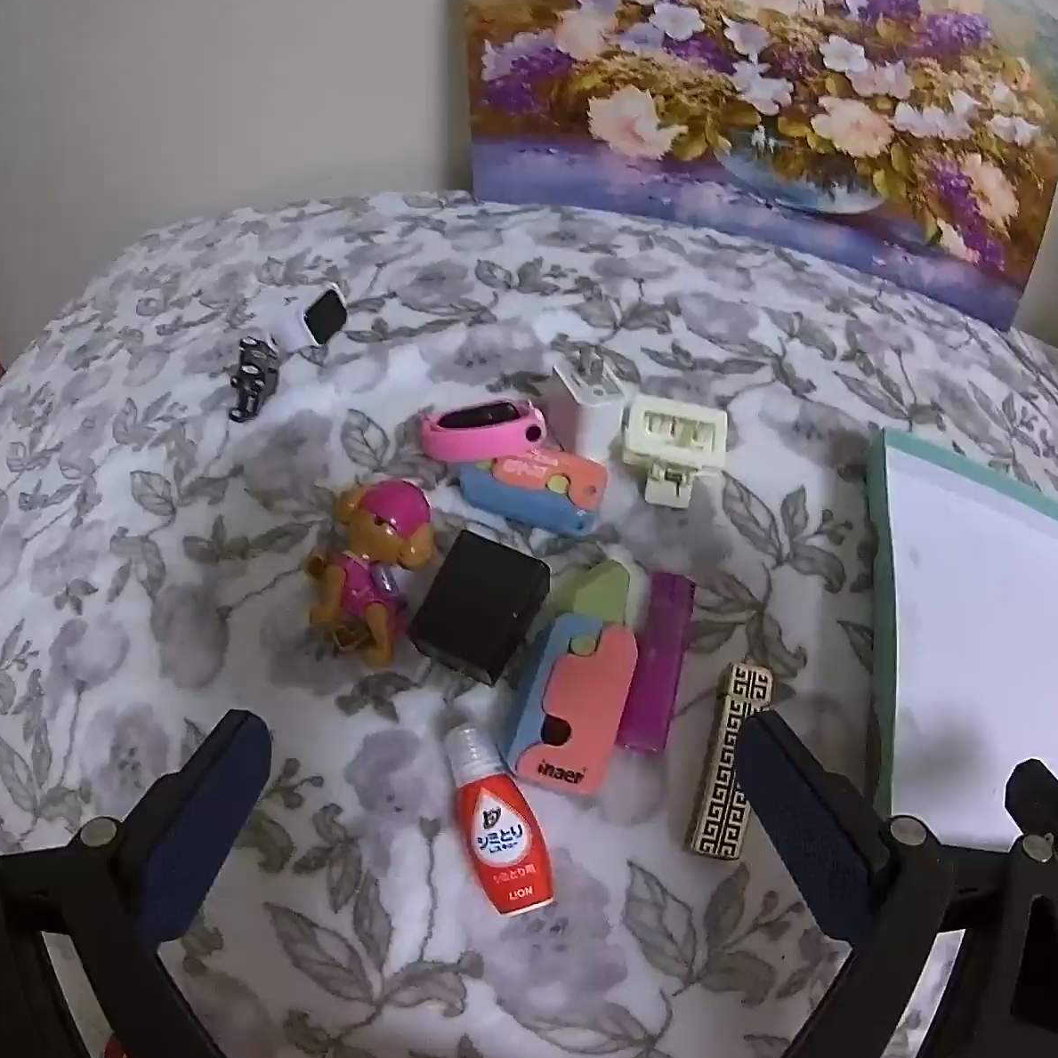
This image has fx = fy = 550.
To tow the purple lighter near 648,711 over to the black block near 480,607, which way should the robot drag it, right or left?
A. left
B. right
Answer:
A. left
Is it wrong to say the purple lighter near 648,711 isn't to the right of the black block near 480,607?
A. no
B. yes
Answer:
B. yes
